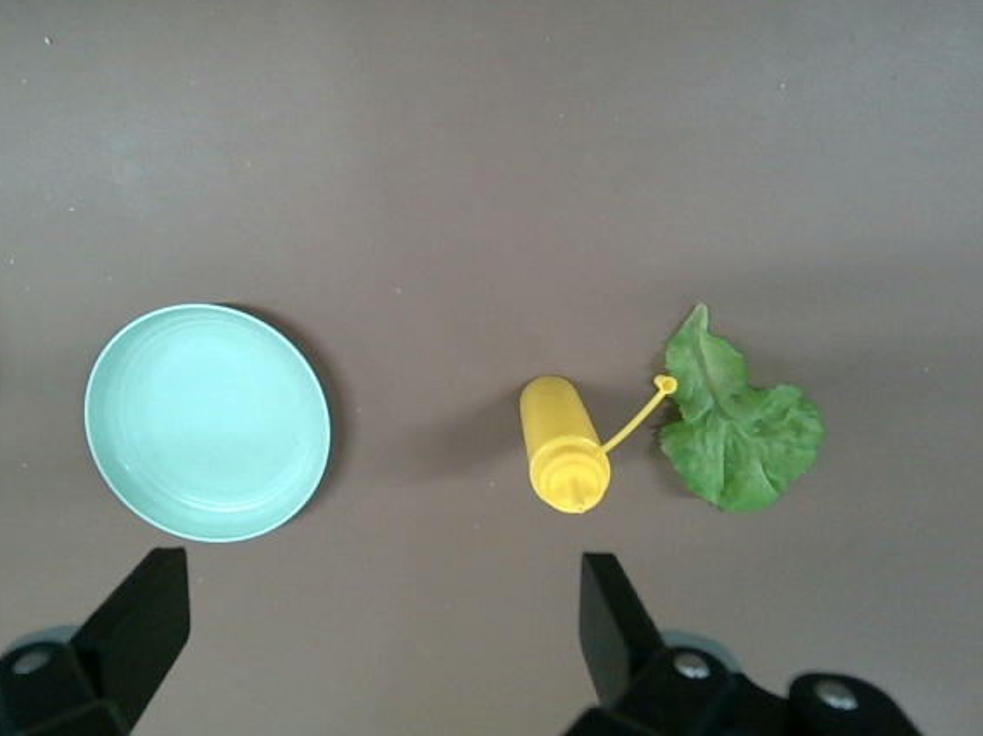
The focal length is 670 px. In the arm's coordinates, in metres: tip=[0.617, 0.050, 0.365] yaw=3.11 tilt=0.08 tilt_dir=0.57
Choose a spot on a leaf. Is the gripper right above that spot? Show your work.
Leaf: pixel (743, 441)
Spot straight below the gripper: (447, 324)
Offset right in the image ≈ 0.230 m
Offset up in the image ≈ -0.093 m
Image right, in the arm's axes = (cos(yaw), sin(yaw)) = (cos(3.11), sin(3.11)) = (-1.000, 0.032)
Image up, in the arm's axes = (-sin(yaw), cos(yaw)) = (-0.032, -1.000)
Move = offset right * image right + offset up * image up = 0.230 * (-1.000, 0.032) + (-0.093) * (-0.032, -1.000) = (-0.227, 0.100) m
Target = tip + move = (0.617, 0.050) + (-0.227, 0.100) = (0.390, 0.150) m
Length of the move = sqrt((-0.227)^2 + 0.100^2) = 0.248 m
Lined up (within 0.02 m)? 0.248 >= 0.02, so no
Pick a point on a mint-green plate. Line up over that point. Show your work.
Mint-green plate: pixel (206, 406)
Spot straight below the gripper: (447, 324)
Offset right in the image ≈ -0.197 m
Offset up in the image ≈ -0.066 m
Image right, in the arm's axes = (cos(yaw), sin(yaw)) = (cos(3.11), sin(3.11)) = (-1.000, 0.032)
Image up, in the arm's axes = (-sin(yaw), cos(yaw)) = (-0.032, -1.000)
Move = offset right * image right + offset up * image up = -0.197 * (-1.000, 0.032) + (-0.066) * (-0.032, -1.000) = (0.199, 0.060) m
Target = tip + move = (0.617, 0.050) + (0.199, 0.060) = (0.816, 0.110) m
Length of the move = sqrt(0.199^2 + 0.060^2) = 0.208 m
Lined up before the move (within 0.02 m)? 0.208 >= 0.02, so no
